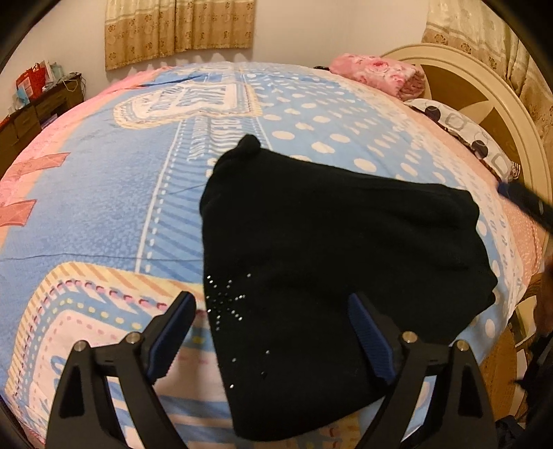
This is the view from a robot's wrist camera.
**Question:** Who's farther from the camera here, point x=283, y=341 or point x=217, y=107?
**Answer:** Point x=217, y=107.

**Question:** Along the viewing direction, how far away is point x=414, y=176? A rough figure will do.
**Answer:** 10 inches.

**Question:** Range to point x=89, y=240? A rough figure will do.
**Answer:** 5 inches.

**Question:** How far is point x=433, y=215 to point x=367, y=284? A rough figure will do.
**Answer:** 4 inches.

